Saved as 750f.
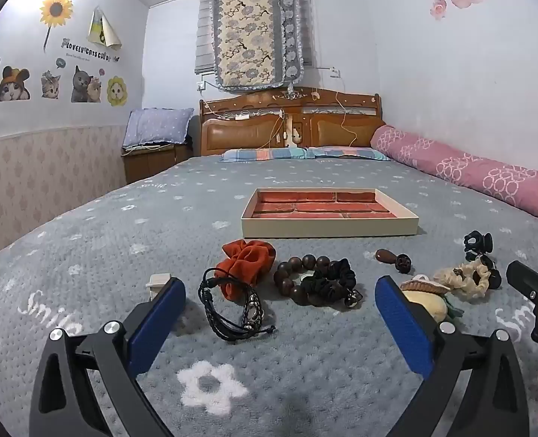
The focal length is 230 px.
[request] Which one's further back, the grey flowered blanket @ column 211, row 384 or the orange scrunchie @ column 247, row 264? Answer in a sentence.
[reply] The orange scrunchie lies farther out.
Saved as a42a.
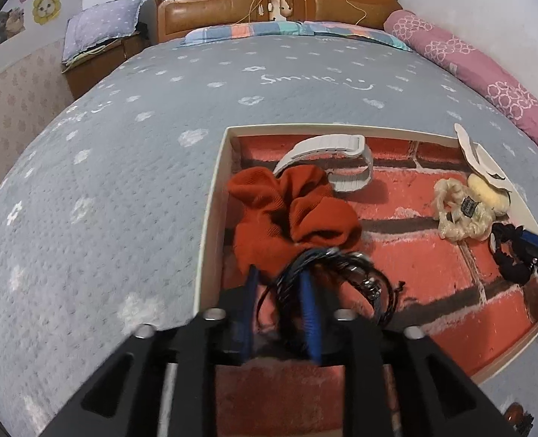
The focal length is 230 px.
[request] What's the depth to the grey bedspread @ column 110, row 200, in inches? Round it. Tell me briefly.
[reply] Roughly 8 in.
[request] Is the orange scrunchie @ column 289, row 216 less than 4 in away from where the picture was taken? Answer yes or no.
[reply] No
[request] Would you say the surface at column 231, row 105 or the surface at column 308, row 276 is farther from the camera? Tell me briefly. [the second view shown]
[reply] The surface at column 231, row 105.
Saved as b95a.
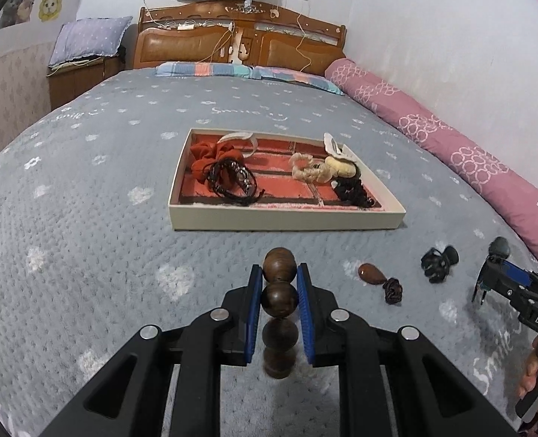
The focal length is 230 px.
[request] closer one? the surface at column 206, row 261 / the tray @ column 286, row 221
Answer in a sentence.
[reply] The surface at column 206, row 261 is nearer.
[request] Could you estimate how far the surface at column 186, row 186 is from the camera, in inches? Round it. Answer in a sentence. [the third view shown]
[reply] The depth is 12 in.
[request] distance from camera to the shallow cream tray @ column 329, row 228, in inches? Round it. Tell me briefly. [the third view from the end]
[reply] About 15 in from the camera.
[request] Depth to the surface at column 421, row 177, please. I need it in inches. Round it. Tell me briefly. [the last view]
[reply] Roughly 20 in from the viewpoint.
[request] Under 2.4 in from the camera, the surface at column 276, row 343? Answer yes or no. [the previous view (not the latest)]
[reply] No
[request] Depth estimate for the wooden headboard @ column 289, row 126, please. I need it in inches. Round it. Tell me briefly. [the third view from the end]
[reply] About 78 in from the camera.
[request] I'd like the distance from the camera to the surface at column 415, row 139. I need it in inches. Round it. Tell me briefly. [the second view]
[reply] 8 in from the camera.
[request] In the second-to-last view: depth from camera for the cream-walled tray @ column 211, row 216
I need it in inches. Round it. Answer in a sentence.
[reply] The camera is 6 in from the cream-walled tray @ column 211, row 216.
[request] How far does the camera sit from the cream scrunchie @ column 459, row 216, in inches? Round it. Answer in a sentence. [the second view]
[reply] The camera is 6 in from the cream scrunchie @ column 459, row 216.
